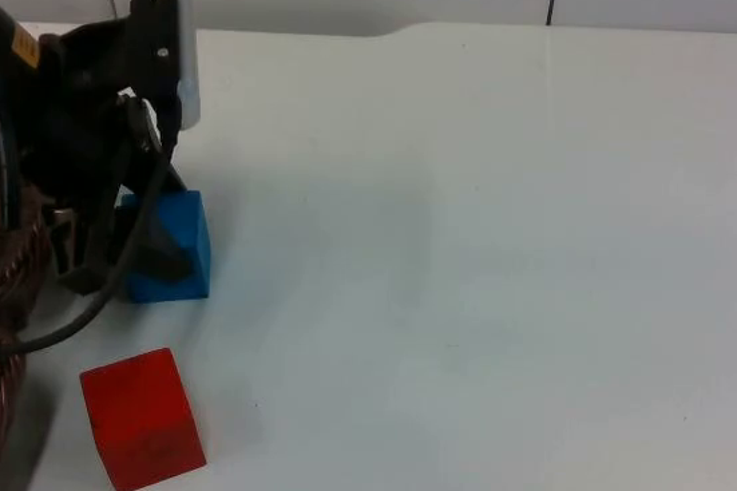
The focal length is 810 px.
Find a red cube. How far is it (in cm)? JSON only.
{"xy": [141, 419], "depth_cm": 40.1}
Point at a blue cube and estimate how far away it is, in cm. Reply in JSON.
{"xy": [185, 246], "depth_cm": 48.2}
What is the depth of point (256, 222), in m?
0.564
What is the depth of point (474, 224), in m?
0.558
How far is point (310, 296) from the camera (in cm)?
51.8
